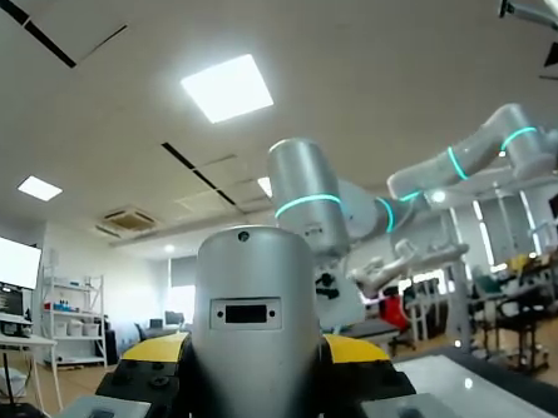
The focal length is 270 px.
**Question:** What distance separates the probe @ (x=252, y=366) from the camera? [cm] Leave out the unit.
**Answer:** 7

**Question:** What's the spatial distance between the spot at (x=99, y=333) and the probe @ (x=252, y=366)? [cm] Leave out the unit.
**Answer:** 536

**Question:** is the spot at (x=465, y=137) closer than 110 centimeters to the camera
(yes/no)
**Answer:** No

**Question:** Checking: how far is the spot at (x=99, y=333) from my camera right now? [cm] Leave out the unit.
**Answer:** 368

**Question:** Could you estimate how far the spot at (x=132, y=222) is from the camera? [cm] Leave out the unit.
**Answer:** 407

